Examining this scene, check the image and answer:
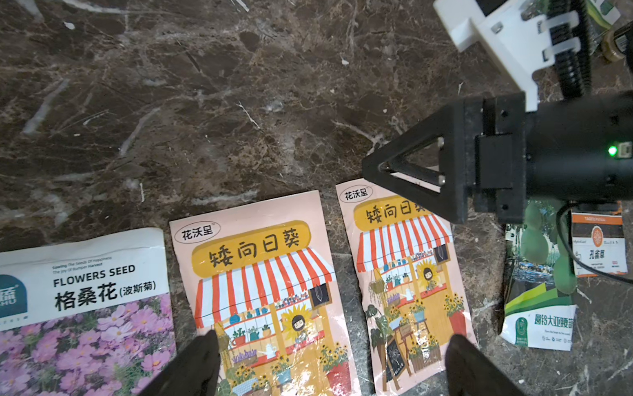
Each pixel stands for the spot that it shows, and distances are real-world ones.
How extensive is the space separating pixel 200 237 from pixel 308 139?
0.367 feet

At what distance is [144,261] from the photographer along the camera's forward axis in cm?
18.8

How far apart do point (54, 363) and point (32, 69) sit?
0.175 metres

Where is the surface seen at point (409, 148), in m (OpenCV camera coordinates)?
(0.062, -0.031, 0.179)

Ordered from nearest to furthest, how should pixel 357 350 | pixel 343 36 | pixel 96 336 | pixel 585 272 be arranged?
pixel 96 336 < pixel 357 350 < pixel 343 36 < pixel 585 272

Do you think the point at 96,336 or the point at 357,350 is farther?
the point at 357,350

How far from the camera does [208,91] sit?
21.8 centimetres

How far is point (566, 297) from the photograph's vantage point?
0.956 ft

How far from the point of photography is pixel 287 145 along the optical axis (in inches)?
9.09

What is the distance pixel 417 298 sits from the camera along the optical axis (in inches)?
9.64

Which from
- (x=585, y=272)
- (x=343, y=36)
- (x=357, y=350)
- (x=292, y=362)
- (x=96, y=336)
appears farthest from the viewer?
(x=585, y=272)

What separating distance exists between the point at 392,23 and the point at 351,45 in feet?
0.186

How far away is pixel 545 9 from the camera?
16.8 centimetres

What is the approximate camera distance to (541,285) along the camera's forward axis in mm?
281

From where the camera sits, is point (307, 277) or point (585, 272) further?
point (585, 272)

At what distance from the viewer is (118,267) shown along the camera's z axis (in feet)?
0.595

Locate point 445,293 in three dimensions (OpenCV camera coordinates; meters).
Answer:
(0.123, 0.085, 0.256)

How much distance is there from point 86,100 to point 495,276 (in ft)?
1.246

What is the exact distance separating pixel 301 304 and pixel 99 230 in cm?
14.6

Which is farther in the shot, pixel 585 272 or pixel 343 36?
pixel 585 272

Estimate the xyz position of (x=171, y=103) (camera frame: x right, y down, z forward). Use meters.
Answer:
(-0.108, -0.066, 0.209)

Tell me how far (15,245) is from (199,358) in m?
0.176

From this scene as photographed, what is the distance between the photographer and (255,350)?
20.3 centimetres
